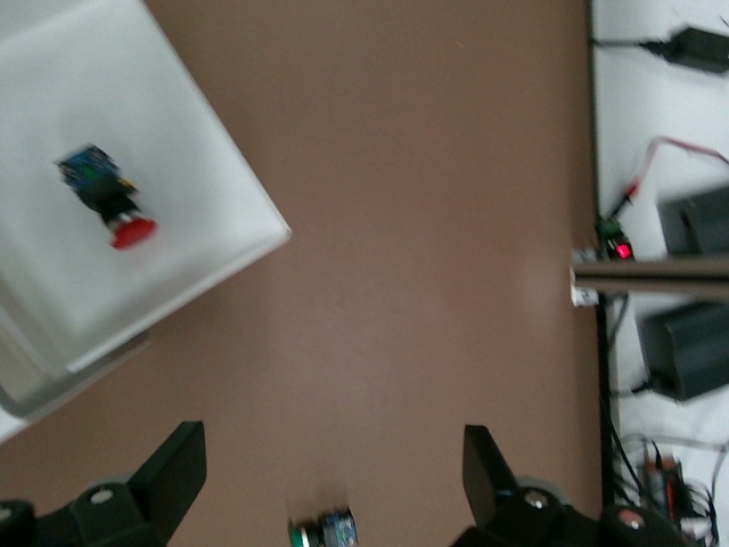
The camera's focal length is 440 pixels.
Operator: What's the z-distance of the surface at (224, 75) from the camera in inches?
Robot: 20.7 inches
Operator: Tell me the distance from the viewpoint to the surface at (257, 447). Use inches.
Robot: 21.3 inches
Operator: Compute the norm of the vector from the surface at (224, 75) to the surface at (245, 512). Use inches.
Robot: 20.9 inches
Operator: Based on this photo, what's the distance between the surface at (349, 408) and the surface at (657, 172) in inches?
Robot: 22.3 inches
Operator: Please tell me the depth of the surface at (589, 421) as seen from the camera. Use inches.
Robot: 25.0 inches
